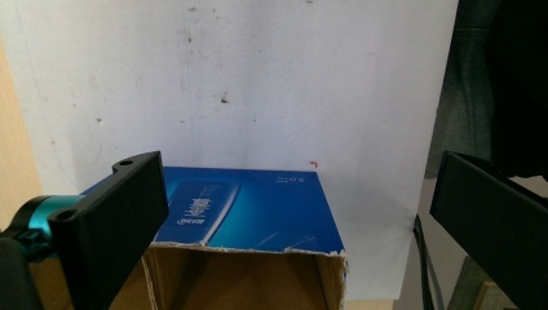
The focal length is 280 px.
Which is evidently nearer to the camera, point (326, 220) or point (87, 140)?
point (326, 220)

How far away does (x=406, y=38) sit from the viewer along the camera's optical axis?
1.026 feet

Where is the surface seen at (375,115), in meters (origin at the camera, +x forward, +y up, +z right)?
(0.339, 0.048, 0.122)

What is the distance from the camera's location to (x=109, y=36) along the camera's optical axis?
0.308m

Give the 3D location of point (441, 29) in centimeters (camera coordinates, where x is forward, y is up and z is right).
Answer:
(31.0, 14.1, 18.6)

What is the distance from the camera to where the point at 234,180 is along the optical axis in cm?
32.2

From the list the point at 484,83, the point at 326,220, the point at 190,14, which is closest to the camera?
the point at 326,220

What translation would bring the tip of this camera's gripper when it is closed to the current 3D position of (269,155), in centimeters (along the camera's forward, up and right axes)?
(23.9, 0.7, -1.6)

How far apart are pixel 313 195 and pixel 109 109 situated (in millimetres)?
259

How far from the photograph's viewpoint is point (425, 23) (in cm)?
30.8

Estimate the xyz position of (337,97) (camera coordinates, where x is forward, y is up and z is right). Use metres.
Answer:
(0.332, 0.068, 0.075)

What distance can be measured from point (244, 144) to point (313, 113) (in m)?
0.091

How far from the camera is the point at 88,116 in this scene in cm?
33.4

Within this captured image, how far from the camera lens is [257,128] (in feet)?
1.119

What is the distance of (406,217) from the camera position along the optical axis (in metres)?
0.383

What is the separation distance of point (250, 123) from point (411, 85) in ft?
0.643

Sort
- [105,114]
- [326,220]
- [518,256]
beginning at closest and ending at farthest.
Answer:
[518,256] < [326,220] < [105,114]

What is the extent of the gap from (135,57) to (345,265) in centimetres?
30.4

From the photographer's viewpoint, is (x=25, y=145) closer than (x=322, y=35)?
No

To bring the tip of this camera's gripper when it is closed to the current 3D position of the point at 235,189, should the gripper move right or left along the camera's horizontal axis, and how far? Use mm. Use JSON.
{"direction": "left", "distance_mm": 50}

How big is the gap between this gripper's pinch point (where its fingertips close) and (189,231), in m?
0.140

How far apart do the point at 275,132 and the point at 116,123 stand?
0.631ft

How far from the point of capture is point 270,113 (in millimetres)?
336

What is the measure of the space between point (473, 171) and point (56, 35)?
39.9cm

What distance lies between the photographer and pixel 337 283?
0.230 metres

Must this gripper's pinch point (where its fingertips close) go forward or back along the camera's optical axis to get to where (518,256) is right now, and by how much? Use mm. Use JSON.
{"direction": "back", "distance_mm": 46}

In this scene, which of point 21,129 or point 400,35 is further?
point 21,129
